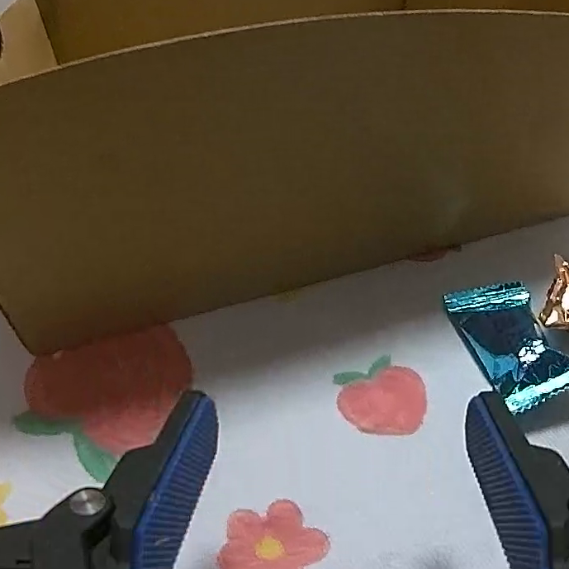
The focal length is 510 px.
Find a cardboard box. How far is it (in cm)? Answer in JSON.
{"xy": [177, 133], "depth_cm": 15.1}
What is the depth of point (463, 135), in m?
0.199
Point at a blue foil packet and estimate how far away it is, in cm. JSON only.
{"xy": [494, 320], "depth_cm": 20.0}
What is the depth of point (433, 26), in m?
0.157
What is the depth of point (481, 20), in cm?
16.1
